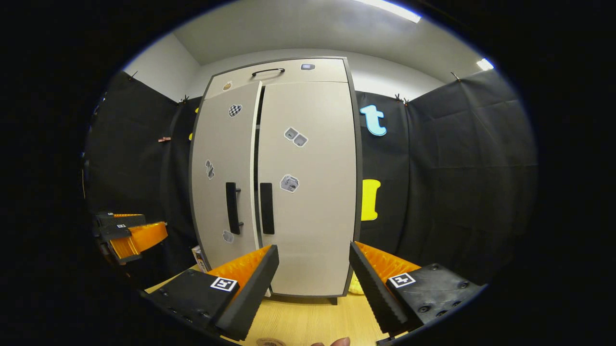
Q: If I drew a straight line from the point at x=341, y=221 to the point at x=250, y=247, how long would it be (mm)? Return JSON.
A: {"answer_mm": 274}
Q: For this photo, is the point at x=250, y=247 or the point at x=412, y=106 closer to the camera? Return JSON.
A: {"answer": "point at x=250, y=247"}
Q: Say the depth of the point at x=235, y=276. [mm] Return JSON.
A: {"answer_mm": 76}
